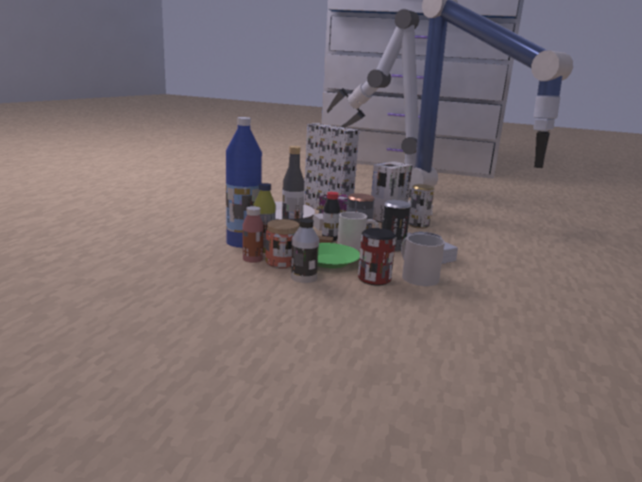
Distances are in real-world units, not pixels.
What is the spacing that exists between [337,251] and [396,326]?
0.370m

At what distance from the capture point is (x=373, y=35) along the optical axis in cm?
228.6

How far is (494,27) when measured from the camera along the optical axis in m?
1.346

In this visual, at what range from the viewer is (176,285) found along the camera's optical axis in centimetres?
104.0

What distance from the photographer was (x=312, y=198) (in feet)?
5.436

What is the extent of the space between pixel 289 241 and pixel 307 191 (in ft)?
1.827

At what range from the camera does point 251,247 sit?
1170 millimetres

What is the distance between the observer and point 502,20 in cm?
213.4

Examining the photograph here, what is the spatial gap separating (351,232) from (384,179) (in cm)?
29.9

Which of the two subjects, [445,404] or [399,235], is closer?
[445,404]

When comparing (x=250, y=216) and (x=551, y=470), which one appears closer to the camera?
(x=551, y=470)

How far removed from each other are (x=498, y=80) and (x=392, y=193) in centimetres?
98.1

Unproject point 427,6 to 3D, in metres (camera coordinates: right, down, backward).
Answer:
(0.305, -0.674, -1.471)

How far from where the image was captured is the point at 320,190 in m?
1.619

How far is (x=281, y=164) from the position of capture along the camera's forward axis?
2.352 meters

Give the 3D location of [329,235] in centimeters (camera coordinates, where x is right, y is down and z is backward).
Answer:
(2.1, -1.4, -135.2)

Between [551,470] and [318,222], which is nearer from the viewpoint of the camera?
[551,470]
